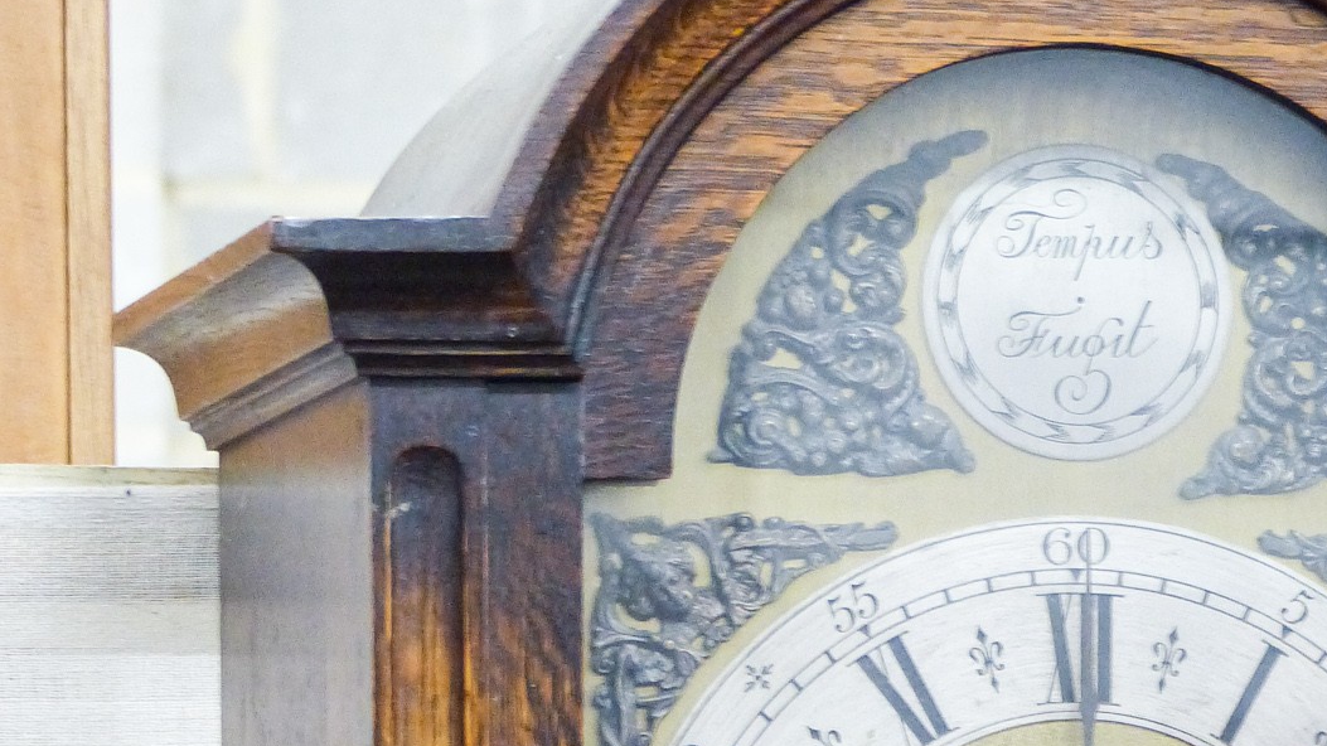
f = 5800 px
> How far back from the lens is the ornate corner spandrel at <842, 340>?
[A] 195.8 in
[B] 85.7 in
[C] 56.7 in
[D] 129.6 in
[C] 56.7 in
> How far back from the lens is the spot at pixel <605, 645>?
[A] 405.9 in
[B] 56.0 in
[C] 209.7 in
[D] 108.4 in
[B] 56.0 in
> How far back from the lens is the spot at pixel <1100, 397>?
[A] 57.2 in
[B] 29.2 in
[A] 57.2 in
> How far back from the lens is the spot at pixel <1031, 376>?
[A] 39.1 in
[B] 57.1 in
[B] 57.1 in
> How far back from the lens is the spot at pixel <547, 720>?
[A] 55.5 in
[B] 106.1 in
[A] 55.5 in
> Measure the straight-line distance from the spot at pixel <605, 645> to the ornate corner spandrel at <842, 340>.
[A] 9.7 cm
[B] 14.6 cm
[A] 9.7 cm
